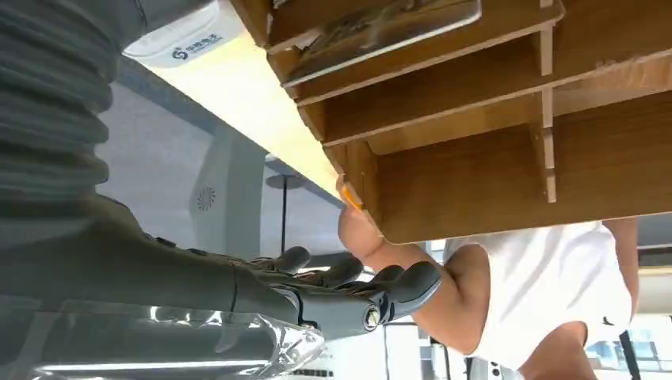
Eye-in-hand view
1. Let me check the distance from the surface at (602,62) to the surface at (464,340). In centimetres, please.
Best guess: 67.0 centimetres.
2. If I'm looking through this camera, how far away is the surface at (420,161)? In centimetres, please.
I'd say 21.9 centimetres.
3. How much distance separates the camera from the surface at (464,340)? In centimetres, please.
Close to 67.3 centimetres.
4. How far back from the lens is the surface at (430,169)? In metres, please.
That's 0.214 metres.
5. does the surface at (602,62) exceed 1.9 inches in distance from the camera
Yep.
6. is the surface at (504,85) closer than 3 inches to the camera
Nope.
